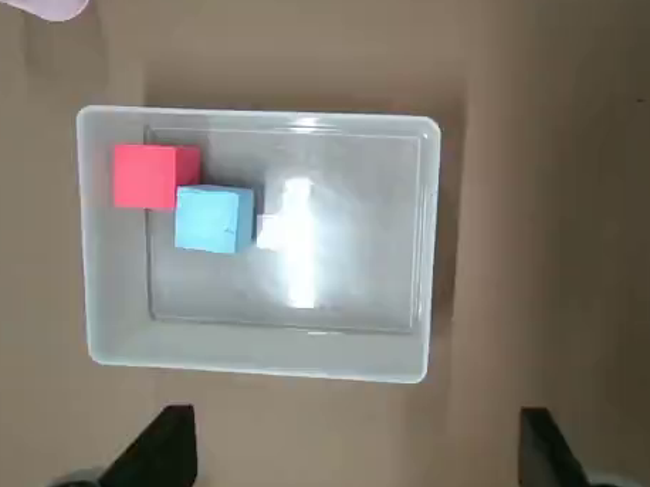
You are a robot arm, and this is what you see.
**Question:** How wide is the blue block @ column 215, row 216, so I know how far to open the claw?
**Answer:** 7.4 cm

